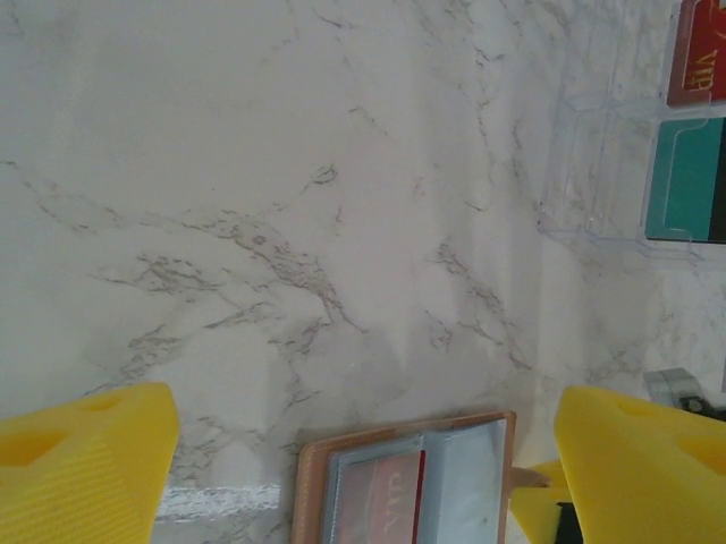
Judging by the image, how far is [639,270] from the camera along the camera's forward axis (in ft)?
1.344

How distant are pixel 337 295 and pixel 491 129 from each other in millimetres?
149

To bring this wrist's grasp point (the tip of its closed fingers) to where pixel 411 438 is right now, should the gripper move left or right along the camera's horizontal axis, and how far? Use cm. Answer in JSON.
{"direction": "right", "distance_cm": 2.5}

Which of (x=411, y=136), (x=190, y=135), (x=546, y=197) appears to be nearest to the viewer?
(x=190, y=135)

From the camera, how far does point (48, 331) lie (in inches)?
5.69

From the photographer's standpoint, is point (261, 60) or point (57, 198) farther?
point (261, 60)

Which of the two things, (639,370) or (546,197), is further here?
(639,370)

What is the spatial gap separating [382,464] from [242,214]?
0.135 m

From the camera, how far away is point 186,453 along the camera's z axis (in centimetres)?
17.3

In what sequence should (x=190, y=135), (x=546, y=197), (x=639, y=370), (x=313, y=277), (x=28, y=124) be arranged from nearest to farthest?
1. (x=28, y=124)
2. (x=190, y=135)
3. (x=313, y=277)
4. (x=546, y=197)
5. (x=639, y=370)

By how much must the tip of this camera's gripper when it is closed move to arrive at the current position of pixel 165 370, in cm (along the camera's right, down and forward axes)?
(-7.5, 0.8, 7.1)

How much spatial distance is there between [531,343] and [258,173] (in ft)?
0.733

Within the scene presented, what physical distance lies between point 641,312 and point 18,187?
468mm

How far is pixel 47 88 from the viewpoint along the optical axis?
142 millimetres

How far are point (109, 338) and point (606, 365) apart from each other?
1.235ft

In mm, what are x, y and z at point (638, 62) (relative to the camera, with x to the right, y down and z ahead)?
(246, -185, 391)

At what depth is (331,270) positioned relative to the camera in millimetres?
209

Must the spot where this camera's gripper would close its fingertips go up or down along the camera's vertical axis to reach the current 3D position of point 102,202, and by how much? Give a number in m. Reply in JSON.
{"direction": "up", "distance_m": 0.053}

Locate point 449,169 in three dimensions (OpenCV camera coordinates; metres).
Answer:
(0.050, -0.058, 0.254)

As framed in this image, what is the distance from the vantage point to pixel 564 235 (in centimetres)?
32.8

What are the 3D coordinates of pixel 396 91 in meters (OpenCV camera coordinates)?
(0.018, -0.092, 0.228)

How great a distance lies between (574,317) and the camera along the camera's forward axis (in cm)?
34.2

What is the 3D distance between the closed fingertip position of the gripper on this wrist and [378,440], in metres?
0.139

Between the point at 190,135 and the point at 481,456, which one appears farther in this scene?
the point at 481,456

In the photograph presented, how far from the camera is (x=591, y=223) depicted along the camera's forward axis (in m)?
0.353

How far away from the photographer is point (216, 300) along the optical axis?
0.177m

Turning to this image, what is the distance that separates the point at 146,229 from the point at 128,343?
0.137 ft
